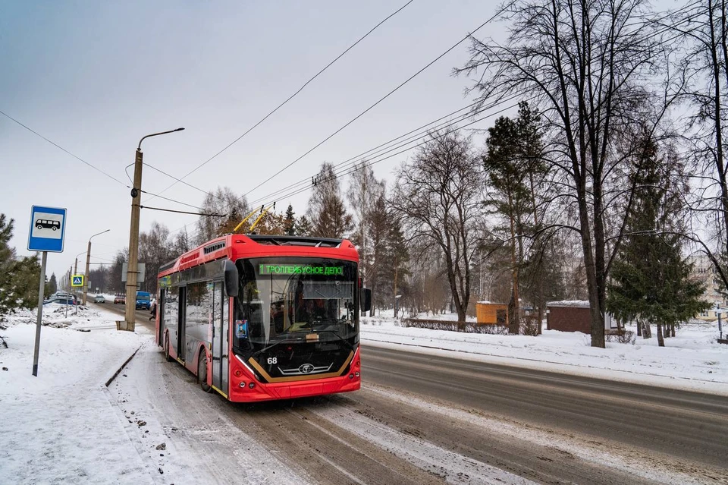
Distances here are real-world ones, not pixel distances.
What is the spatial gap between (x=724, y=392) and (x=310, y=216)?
36423 mm

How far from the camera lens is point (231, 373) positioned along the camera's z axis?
22.4ft

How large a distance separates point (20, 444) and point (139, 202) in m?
15.7

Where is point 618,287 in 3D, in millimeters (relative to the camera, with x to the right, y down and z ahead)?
(16386, 2882, 28578)

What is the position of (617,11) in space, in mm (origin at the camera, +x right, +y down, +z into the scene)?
(9745, -8857, 17047)

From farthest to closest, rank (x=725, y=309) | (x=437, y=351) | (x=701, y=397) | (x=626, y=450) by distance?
1. (x=725, y=309)
2. (x=437, y=351)
3. (x=701, y=397)
4. (x=626, y=450)

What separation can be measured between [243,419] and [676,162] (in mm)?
17271

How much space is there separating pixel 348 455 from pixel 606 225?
20.3 meters

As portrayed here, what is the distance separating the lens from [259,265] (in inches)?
281

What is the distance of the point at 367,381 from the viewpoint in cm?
1000

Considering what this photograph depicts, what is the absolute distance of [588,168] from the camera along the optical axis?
18.6m

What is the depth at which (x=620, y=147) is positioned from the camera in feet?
59.7

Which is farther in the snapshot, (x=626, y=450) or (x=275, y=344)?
(x=275, y=344)

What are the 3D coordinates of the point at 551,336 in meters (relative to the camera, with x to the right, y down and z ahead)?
(11.33, 5.68, 26.80)

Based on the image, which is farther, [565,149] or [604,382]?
[565,149]

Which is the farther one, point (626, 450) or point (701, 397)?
point (701, 397)

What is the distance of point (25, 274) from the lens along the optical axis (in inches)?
445

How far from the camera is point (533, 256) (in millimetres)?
19359

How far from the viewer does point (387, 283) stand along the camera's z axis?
196 feet

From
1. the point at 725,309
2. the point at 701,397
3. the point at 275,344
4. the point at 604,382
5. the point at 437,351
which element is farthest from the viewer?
the point at 725,309

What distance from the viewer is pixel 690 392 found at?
1004cm

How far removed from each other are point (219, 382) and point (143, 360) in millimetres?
6848

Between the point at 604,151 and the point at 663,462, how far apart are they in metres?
15.5
